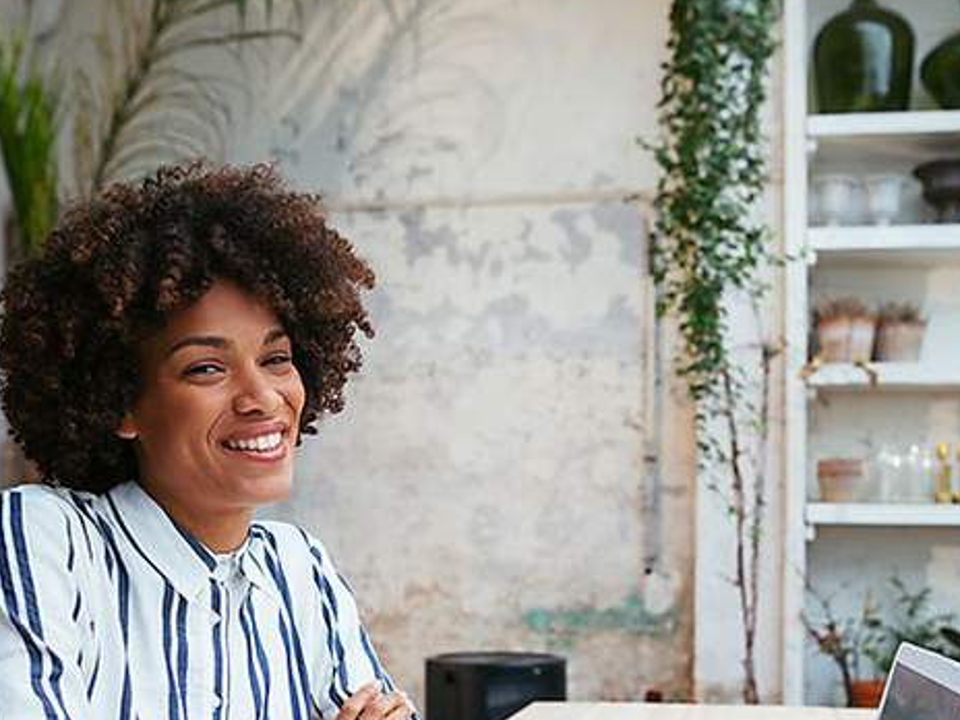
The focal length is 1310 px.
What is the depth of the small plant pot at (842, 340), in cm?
410.5
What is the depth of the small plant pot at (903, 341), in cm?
413.3
